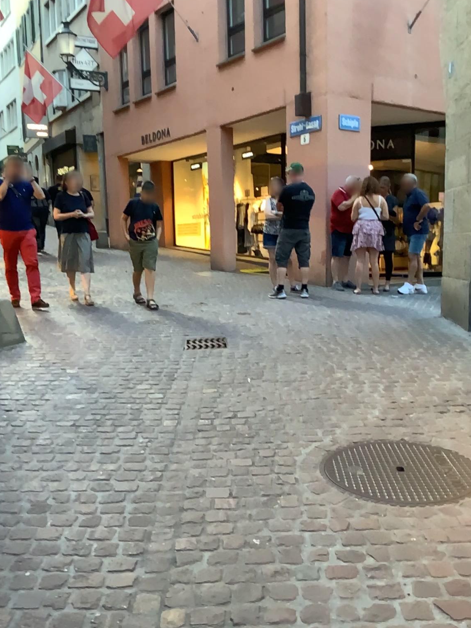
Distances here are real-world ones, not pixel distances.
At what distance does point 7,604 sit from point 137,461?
113 centimetres

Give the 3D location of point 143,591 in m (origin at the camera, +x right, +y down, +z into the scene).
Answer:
(-0.29, 0.89, 2.07)

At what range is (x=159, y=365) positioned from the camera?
4.81 m

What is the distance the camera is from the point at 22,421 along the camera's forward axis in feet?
12.1

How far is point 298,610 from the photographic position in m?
1.93

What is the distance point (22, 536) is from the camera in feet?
7.98

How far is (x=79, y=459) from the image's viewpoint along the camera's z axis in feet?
10.3

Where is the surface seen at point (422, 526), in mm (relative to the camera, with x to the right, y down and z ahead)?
(690, 787, 2390)

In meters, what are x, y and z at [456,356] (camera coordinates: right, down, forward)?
(1.64, 0.32, 4.83)

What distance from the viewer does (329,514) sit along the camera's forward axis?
2.53 meters

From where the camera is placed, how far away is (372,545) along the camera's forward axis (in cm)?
228

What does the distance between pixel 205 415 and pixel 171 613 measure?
5.96 ft

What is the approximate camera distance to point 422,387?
412 cm

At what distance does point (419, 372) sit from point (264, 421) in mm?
1400

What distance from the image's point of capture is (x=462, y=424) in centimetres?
344
